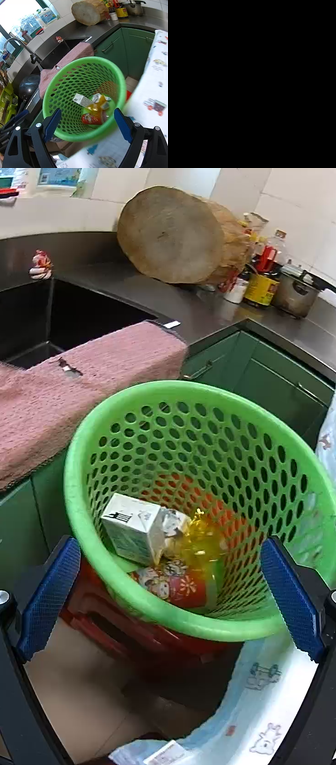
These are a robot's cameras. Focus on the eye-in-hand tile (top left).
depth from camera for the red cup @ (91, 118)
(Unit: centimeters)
32.2 centimeters
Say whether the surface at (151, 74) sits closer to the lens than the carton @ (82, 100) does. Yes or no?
yes
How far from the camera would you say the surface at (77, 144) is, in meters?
0.751 meters
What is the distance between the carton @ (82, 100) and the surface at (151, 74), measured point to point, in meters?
0.276 meters
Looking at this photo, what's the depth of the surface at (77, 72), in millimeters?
333 millimeters
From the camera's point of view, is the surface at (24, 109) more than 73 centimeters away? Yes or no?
no
